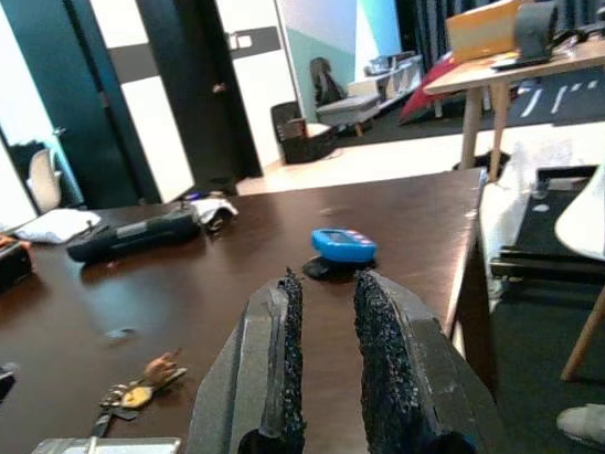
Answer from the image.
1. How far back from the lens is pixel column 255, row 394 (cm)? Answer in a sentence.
From the lens, pixel column 255, row 394 is about 7.2 centimetres away.
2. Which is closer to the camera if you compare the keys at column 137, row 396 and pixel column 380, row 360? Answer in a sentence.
Of the keys at column 137, row 396 and pixel column 380, row 360, the shallower in depth is pixel column 380, row 360.
